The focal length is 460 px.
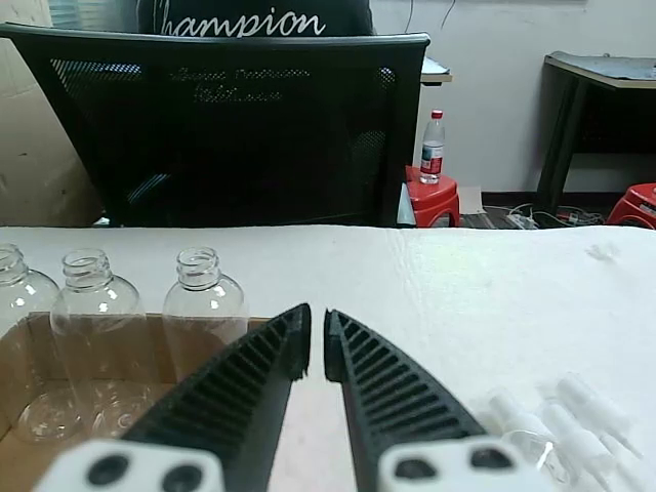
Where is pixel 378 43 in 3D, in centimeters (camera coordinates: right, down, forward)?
(4.3, -20.5, 46.8)

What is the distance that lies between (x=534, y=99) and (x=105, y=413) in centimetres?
220.8

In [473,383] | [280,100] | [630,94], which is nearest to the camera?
[473,383]

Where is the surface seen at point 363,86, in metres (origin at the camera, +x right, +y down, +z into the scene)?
(0.031, -0.183, 0.531)

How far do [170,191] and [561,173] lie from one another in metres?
1.838

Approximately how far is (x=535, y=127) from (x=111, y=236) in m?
2.089

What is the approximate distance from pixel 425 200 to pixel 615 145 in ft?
3.712

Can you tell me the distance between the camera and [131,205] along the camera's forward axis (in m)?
0.691

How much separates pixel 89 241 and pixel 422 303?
325 millimetres

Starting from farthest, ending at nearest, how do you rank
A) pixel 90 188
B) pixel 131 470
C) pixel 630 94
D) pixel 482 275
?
pixel 630 94
pixel 90 188
pixel 482 275
pixel 131 470

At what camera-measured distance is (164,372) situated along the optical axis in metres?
0.284

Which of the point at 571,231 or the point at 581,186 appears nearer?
the point at 571,231

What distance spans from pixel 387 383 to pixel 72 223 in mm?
1511

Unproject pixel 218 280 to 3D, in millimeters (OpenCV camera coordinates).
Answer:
(-56, 16, 220)

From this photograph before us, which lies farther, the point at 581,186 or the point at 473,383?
the point at 581,186

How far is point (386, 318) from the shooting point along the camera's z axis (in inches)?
14.04

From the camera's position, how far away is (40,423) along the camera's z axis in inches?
10.17

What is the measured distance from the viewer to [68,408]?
266mm

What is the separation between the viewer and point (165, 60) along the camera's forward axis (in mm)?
492

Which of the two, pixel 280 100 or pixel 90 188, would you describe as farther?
pixel 90 188

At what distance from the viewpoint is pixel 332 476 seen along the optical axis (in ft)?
0.797

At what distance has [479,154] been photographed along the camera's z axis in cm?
219.6

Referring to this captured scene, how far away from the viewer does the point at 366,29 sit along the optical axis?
2.798 ft
